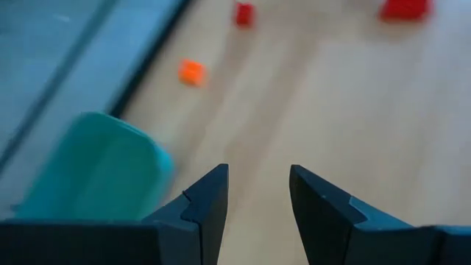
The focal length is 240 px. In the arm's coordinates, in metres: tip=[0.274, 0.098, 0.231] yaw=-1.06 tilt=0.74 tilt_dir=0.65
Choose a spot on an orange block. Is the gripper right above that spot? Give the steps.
Orange block: at (190, 71)
Where the gripper would land: (268, 213)
Offset right in the image ~ -0.112 m
Offset up in the image ~ 0.217 m
Image right, in the arm's axes = (cos(yaw), sin(yaw)) = (cos(-1.06), sin(-1.06)) = (0.489, -0.872)
Image up, in the arm's axes = (-sin(yaw), cos(yaw)) = (0.872, 0.489)
Move = offset right * image right + offset up * image up = -0.112 * (0.489, -0.872) + 0.217 * (0.872, 0.489) = (0.134, 0.204) m
New position = tip + move = (0.274, 0.098) + (0.134, 0.204) = (0.408, 0.302) m
Distance to move = sqrt(0.134**2 + 0.204**2) = 0.244 m
Lined up (within 0.02 m)? 0.244 >= 0.02, so no
